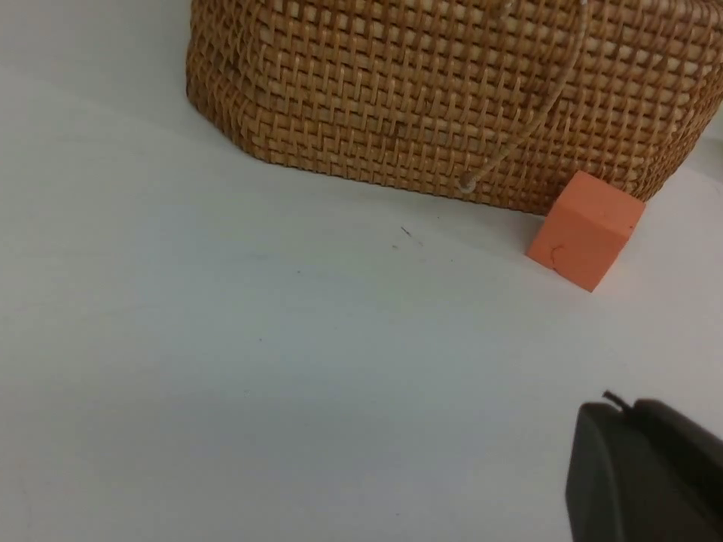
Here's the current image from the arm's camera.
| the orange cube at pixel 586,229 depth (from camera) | 11.9 inches |
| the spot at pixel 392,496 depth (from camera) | 8.8 inches |
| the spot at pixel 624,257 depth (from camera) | 14.3 inches |
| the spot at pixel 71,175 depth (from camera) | 11.3 inches |
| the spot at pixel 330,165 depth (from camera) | 12.7 inches |
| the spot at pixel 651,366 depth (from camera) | 12.1 inches |
